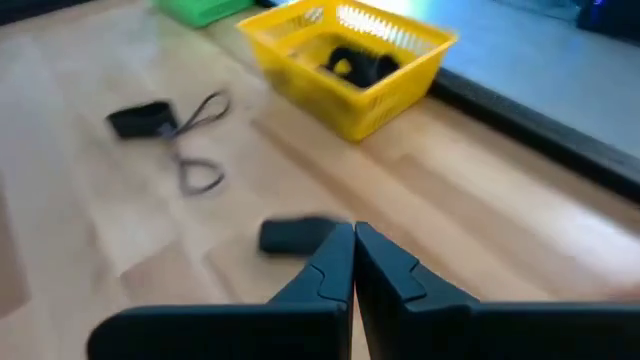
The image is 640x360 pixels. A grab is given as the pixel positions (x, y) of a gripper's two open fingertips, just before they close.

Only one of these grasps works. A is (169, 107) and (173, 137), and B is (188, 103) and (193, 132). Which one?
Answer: A

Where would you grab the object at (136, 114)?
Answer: [[100, 127], [194, 124]]

